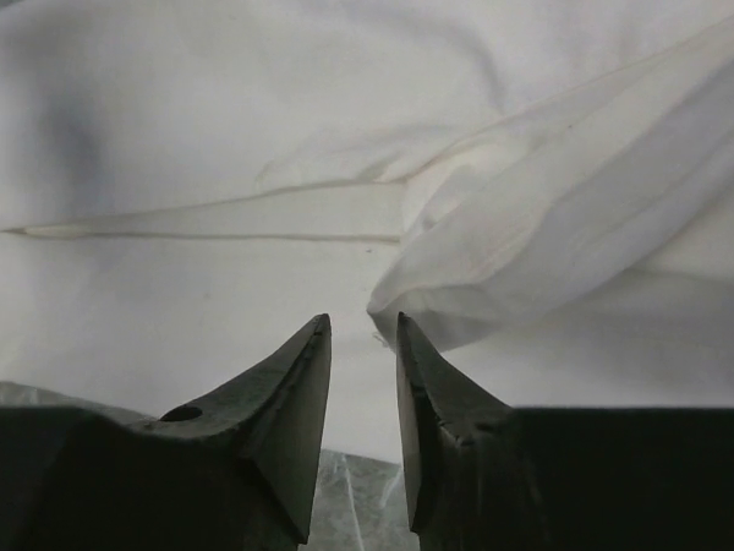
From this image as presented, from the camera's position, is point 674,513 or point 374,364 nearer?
point 674,513

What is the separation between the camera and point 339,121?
20.5cm

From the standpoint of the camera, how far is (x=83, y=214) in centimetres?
29.7

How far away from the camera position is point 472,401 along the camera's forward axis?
84mm

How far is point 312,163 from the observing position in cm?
21.5

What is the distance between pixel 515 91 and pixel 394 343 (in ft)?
0.330

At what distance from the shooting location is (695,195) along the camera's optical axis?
0.444 feet

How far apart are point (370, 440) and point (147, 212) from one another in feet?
0.569

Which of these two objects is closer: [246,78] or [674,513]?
[674,513]

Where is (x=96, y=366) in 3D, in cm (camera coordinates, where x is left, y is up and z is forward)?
(18.1, -6.1, 32.4)

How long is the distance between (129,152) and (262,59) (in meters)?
0.104

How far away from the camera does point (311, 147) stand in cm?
21.4

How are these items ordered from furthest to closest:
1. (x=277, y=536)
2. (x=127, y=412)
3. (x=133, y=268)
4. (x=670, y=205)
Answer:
(x=127, y=412)
(x=133, y=268)
(x=670, y=205)
(x=277, y=536)

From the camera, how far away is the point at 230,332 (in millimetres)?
260

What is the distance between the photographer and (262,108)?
22.2cm

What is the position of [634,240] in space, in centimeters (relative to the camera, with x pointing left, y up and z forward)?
(-7.5, 1.0, 13.2)

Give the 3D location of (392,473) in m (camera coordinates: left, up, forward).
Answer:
(-0.012, -0.095, 0.231)

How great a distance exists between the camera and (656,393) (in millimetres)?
170

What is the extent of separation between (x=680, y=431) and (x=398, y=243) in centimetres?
17.4

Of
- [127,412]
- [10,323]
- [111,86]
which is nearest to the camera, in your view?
[111,86]

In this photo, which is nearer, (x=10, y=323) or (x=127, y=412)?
(x=127, y=412)

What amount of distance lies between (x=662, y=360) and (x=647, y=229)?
0.061 meters

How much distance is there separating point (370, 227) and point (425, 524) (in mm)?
154
